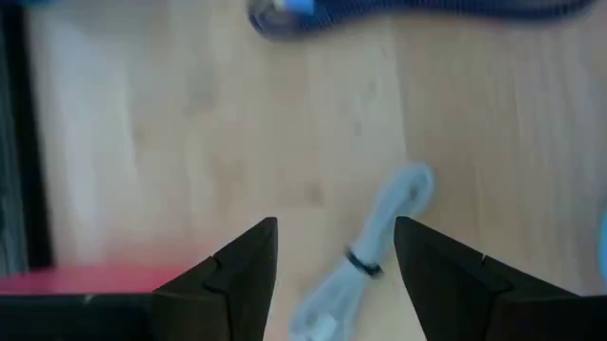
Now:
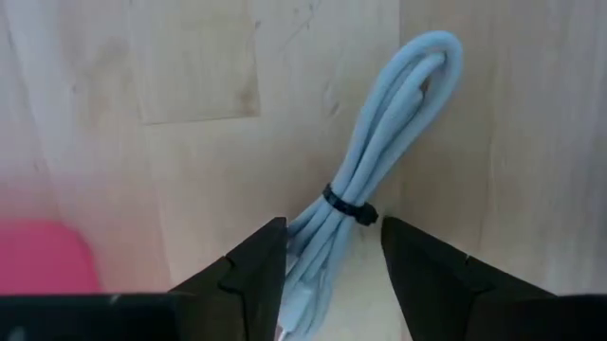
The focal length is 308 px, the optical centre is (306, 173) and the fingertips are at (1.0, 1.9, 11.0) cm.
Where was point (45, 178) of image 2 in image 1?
[191, 238]
